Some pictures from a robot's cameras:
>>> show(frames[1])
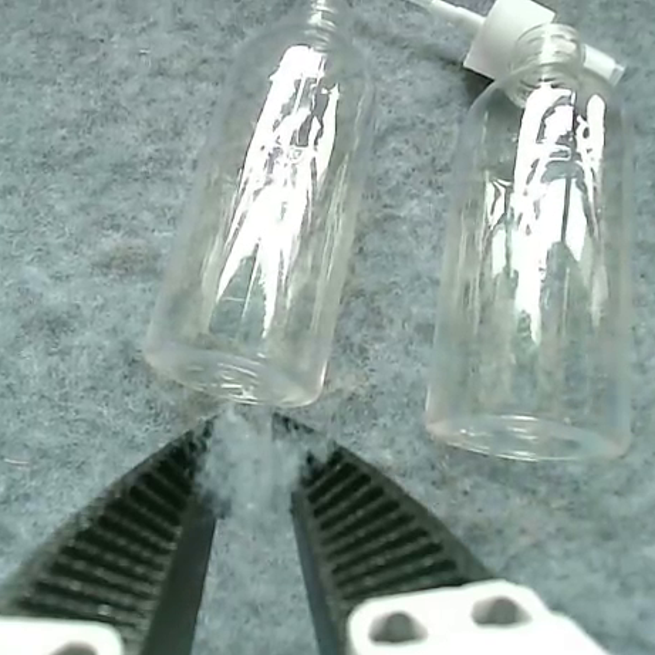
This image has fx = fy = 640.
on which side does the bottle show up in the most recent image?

right

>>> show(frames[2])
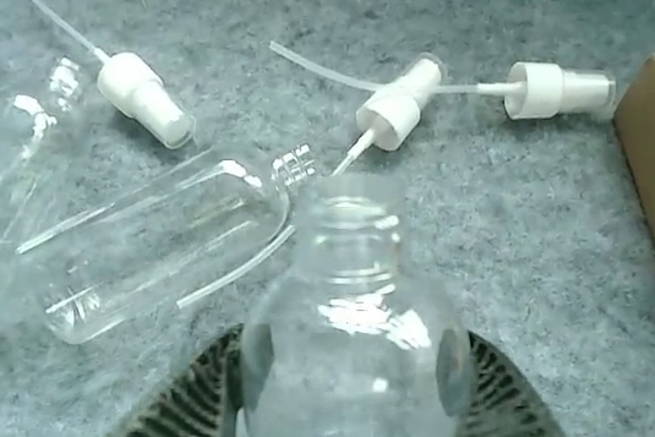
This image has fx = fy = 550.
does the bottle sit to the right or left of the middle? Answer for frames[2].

left

